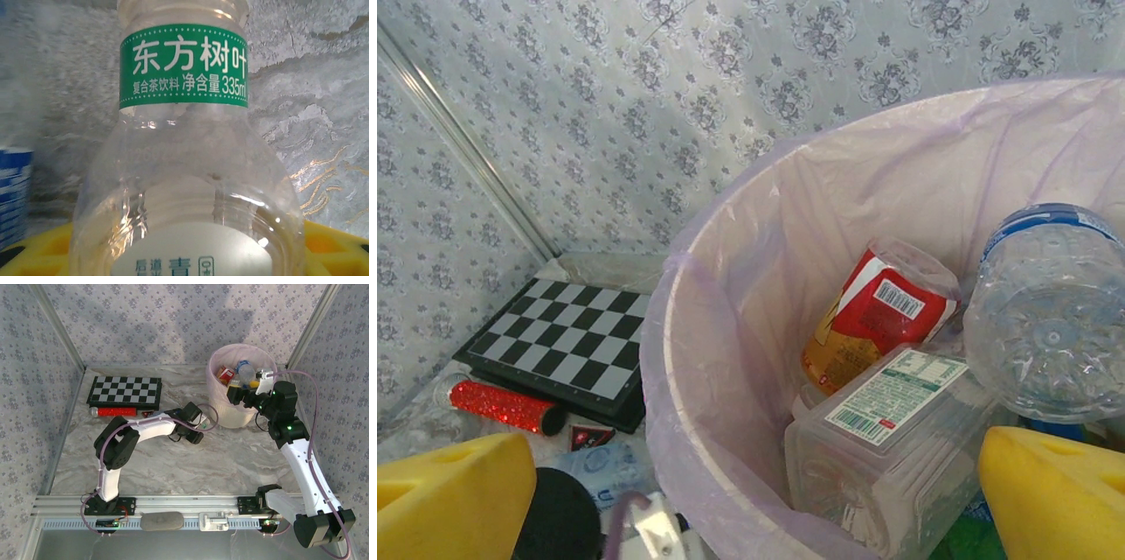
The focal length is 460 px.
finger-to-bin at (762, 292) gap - 17.8 cm
